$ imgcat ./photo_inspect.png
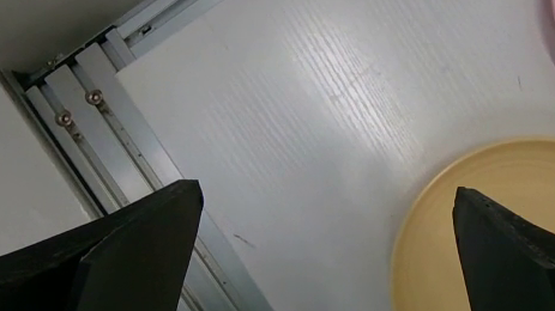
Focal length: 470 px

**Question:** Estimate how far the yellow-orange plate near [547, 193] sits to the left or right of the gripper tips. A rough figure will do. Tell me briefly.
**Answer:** Best guess: 15 cm to the right.

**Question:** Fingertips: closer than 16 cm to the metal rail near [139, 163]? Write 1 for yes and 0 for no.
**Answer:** 0

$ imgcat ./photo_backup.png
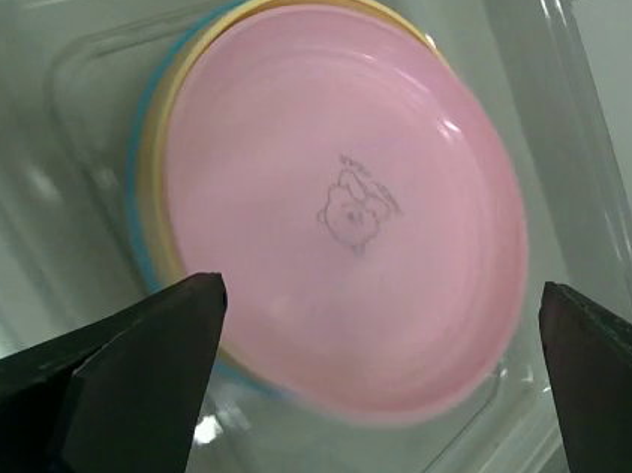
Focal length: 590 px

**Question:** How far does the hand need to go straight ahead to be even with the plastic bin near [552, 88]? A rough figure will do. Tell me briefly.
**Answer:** 29 cm.

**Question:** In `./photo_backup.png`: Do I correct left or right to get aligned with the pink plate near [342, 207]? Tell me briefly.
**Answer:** For the pink plate near [342, 207], it's left.

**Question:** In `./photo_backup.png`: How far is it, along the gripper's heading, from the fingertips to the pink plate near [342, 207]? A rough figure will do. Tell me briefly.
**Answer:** Approx. 10 cm.

